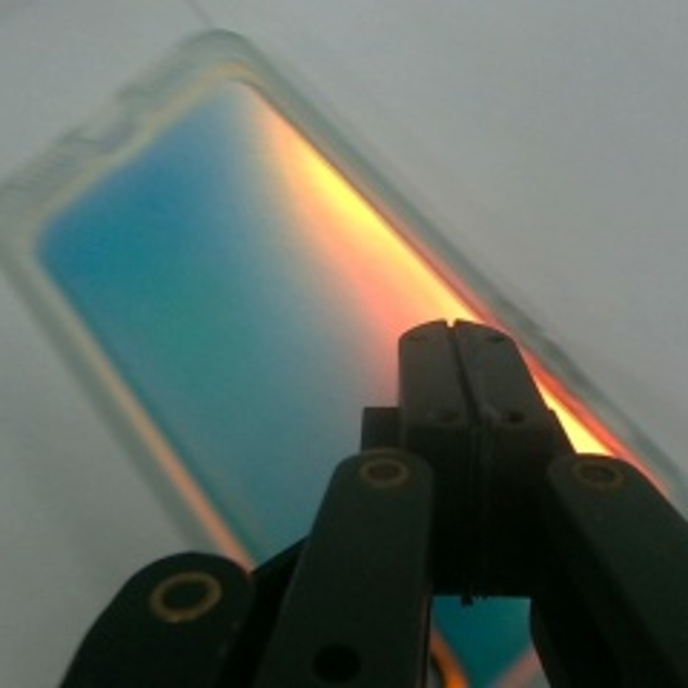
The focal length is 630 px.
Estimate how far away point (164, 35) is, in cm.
15.4
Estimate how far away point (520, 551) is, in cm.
7.7
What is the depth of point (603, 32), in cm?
14.2
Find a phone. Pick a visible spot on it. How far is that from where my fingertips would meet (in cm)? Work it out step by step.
Where the fingertips would meet: pixel (443, 379), depth ~ 11.2 cm
Phone: pixel (225, 265), depth ~ 13.5 cm
Forward = object depth - fingertip depth = 13.5 - 11.2 = 2.3 cm
Right of the fingertips ~ -4.6 cm
Down from the fingertips ~ -2.4 cm
Total distance = sqrt(forward**2 + right**2 + down**2) = sqrt(2.3**2 + (-4.6)**2 + (-2.4)**2) = 5.7 cm
